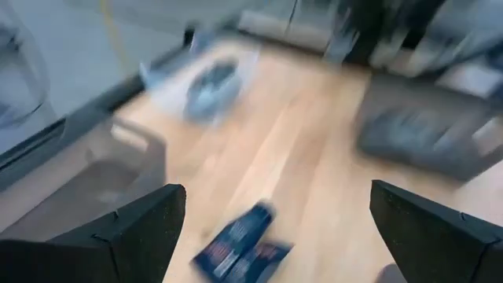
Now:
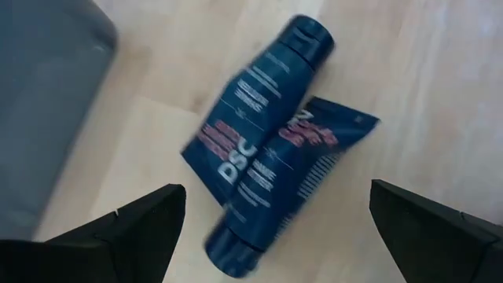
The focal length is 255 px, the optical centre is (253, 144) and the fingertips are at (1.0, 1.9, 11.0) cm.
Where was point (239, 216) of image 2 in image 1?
out of view
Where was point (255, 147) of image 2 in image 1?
[238, 254]
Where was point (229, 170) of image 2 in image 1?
[221, 269]
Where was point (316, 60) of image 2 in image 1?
[269, 218]
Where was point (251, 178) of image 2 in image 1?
[233, 272]
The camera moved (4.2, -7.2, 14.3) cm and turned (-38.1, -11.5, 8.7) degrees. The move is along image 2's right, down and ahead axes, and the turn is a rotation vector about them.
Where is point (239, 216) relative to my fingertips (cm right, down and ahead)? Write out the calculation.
In image 1: out of view, so can't triangulate
Depth ≈ 11.6 cm
Right of the camera = (x - centre x) * depth / focal length = (239 - 253) * 11.6 / 255 = -0.6 cm
Down from the camera = (y - centre y) * depth / focal length = (216 - 144) * 11.6 / 255 = 3.3 cm
Offset = (right, down, depth) - fingertips = (-0.6, 3.3, 11.6) - (1.0, 1.9, 11.0) = (-1.6, 1.4, 0.6) cm
Would closing now pinch that exact spot? maybe
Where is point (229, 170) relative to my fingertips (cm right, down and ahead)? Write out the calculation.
In image 1: (221, 269)
Lens distortion: small
With the camera's turn undone = (221, 269) rotated by (38.1, 11.5, -8.7) degrees = (280, 89)
Disparity in y = 89 - 170 = -81 px
Pixels from centre = 89 - 144 = -55 px
Depth = (focal length * move down - pixels from centre * move ahead) / disparity = (255 * (-7.2) - (-55) * 14.3) / (-81) = (-1836 - (-786.5)) / (-81) = -1049.5 / (-81) = 13.0 cm
Right of the camera = (x - centre x) * depth / focal length = (229 - 253) * 13.0 / 255 = -1.2 cm
Down from the camera = (y - centre y) * depth / focal length = (170 - 144) * 13.0 / 255 = 1.3 cm
Offset = (right, down, depth) - fingertips = (-1.2, 1.3, 13.0) - (1.0, 1.9, 11.0) = (-2.2, -0.6, 2.0) cm
Would closing now pinch that exact spot? no
